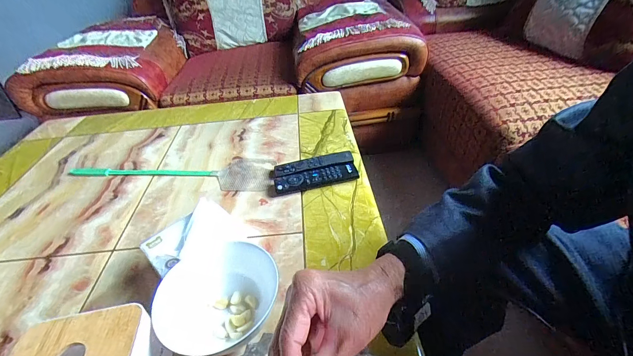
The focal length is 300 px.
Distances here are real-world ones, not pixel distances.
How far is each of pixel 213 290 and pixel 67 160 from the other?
0.606m

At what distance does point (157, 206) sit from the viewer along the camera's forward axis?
578 mm

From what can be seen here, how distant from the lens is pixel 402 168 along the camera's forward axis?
133.9 cm

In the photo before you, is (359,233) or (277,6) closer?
(359,233)

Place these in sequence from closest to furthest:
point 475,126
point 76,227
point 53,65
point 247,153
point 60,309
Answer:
1. point 60,309
2. point 76,227
3. point 247,153
4. point 475,126
5. point 53,65

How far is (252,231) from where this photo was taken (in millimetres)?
509

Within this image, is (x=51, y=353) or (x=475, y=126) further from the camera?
(x=475, y=126)

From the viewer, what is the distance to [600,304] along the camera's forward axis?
37.5 centimetres

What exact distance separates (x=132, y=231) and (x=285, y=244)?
0.276m

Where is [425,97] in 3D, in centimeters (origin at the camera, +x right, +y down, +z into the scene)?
(44.9, -33.4, 125.2)

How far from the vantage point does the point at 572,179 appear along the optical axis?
1.141 feet

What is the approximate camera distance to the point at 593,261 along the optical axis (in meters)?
0.375

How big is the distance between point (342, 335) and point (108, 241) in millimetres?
471

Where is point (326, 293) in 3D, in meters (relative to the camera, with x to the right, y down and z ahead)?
(0.008, 0.095, 0.250)

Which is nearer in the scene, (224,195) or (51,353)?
(51,353)

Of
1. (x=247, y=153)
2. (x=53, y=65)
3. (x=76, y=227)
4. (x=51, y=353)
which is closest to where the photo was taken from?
(x=51, y=353)

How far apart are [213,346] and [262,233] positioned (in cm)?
18.7

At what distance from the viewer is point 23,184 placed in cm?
67.2

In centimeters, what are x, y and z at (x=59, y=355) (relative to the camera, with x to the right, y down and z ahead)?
(-24.3, 16.8, 28.6)

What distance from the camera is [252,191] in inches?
23.21

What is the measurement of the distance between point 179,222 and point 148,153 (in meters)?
0.370

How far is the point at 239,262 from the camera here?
15.88 inches

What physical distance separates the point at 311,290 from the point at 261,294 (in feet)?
0.570
